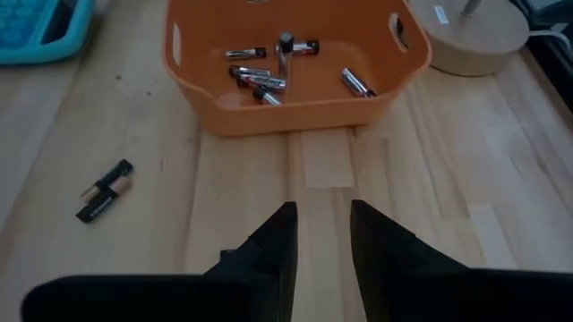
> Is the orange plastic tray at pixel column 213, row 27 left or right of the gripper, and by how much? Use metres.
Looks like 0.087 metres left.
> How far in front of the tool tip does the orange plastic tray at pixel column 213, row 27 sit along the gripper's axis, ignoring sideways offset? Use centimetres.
Around 22.9 centimetres to go.
